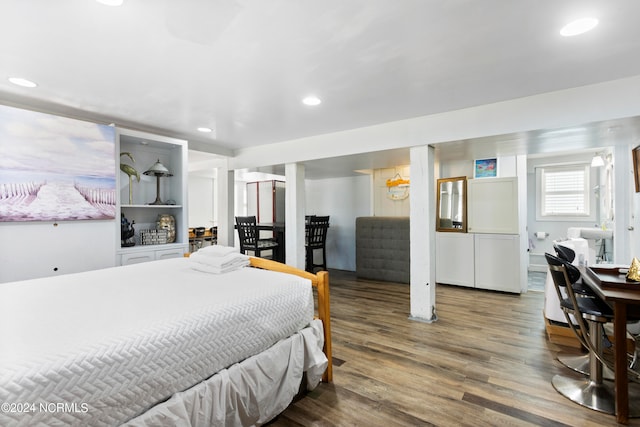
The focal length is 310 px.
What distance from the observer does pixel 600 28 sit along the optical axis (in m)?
1.70

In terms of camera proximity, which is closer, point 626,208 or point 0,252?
point 0,252

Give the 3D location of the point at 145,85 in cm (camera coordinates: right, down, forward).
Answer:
(-141, -103, 246)

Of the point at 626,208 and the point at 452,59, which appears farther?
the point at 626,208

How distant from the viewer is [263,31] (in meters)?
1.72

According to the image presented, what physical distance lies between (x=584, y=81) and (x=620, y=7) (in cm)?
105

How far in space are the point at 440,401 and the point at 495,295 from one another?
9.84ft

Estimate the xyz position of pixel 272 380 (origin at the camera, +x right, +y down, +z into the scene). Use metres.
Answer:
(-0.27, 0.94, 1.72)

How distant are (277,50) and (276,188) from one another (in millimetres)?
6013

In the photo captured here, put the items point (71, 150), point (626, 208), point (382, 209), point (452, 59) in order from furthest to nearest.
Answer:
point (382, 209) > point (626, 208) > point (71, 150) > point (452, 59)

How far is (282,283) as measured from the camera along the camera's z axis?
2.00m

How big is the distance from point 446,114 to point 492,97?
0.47m

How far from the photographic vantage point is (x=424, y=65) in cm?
212

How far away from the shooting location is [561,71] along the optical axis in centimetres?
223

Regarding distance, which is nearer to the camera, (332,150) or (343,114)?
(343,114)

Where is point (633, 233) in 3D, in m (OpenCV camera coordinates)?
(3.40, 0.22, 3.31)

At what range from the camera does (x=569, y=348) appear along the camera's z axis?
2684 millimetres

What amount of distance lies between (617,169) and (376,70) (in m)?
3.47

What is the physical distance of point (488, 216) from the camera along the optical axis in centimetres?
466

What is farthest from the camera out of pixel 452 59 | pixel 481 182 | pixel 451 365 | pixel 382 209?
pixel 382 209

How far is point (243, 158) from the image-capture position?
491 cm

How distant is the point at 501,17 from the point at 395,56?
606 millimetres

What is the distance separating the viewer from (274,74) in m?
2.26
